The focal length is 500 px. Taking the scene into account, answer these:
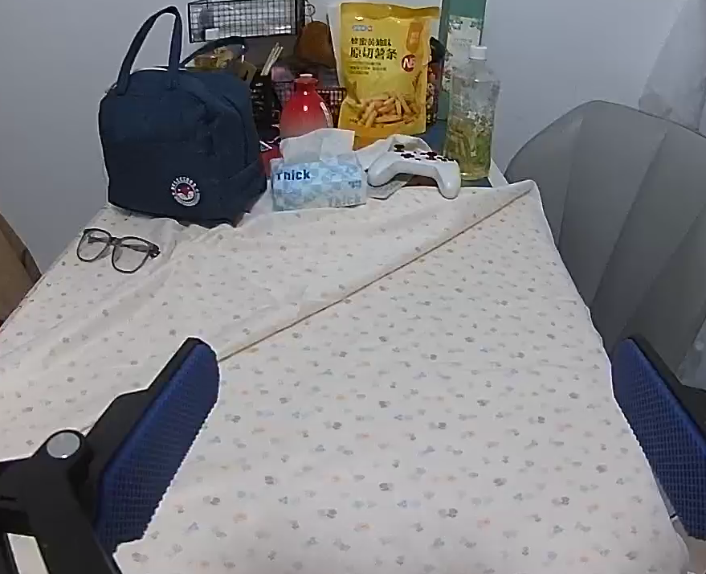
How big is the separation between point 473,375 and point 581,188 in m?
0.54

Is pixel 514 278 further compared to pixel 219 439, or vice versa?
pixel 514 278

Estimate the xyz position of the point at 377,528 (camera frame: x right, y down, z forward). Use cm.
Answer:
(1.3, 18.0, 33.5)

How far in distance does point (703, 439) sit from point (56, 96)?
1546mm

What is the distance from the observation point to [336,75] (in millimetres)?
1062

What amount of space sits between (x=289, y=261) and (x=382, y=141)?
40.5 centimetres

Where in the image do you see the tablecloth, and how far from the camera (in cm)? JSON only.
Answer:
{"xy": [397, 411], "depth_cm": 42.8}

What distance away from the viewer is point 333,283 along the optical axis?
0.57 metres

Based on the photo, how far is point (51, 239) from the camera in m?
1.45

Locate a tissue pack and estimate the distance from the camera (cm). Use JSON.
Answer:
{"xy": [318, 184], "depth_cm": 69.4}

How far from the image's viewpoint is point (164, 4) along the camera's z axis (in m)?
1.04

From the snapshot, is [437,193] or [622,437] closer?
[622,437]

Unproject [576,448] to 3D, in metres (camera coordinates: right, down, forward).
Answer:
(0.186, 0.146, 0.381)

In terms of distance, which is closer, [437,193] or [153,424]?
[153,424]

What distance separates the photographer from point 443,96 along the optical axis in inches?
43.14

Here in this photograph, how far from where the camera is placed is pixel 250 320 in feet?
1.66

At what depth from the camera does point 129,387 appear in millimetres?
433

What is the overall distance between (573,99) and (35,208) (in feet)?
5.52

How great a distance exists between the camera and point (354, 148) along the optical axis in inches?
38.38
